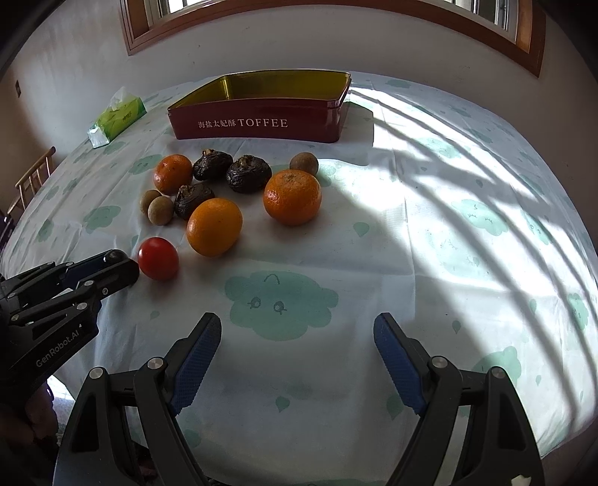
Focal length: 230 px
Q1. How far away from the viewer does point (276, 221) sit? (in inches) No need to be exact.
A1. 7 inches

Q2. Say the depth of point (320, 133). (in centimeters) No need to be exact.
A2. 22 centimeters

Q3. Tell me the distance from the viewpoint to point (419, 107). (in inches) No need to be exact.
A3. 13 inches

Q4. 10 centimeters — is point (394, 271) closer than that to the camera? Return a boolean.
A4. false

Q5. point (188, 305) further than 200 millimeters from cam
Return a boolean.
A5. false

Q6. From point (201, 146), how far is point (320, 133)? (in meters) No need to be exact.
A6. 0.15 meters

